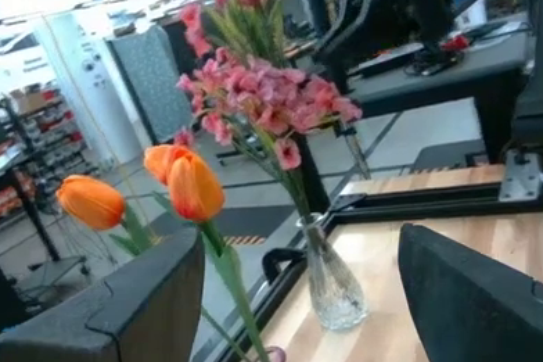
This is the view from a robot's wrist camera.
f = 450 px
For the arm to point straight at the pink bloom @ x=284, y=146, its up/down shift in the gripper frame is 7.7 cm down.
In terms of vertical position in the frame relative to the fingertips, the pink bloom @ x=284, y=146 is further up.
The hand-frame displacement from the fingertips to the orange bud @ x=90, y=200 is 12.6 cm to the left, 7.0 cm down and 17.6 cm forward.
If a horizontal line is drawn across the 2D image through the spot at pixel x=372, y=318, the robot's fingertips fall above it.
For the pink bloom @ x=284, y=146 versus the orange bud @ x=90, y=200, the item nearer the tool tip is the orange bud.
